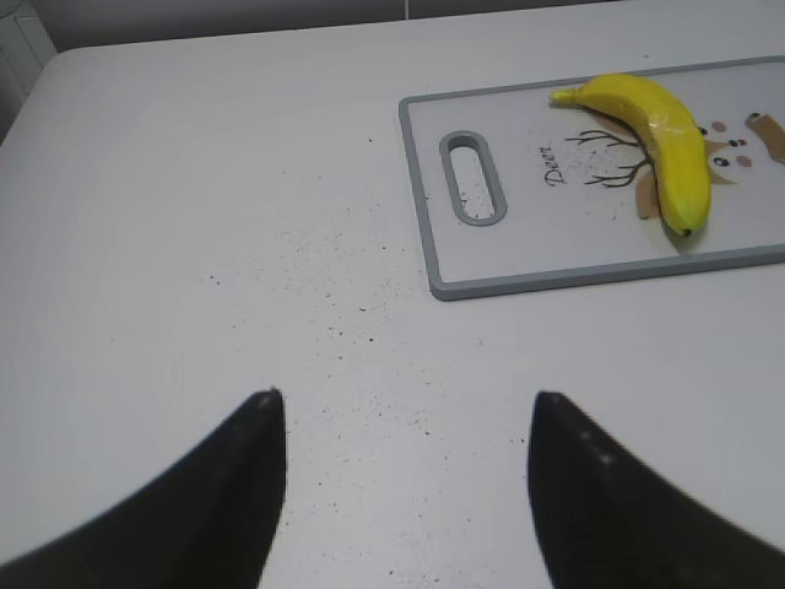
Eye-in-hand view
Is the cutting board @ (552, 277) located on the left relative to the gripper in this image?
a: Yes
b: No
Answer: b: No
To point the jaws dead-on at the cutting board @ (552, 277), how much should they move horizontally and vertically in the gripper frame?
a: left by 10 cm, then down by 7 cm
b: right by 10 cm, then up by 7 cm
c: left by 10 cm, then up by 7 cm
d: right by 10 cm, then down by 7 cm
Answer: d: right by 10 cm, then down by 7 cm
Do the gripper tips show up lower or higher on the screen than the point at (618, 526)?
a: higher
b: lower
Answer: a: higher
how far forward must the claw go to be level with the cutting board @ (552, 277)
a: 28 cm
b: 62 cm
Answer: a: 28 cm
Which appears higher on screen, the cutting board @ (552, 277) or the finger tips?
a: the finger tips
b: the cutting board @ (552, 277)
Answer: b: the cutting board @ (552, 277)
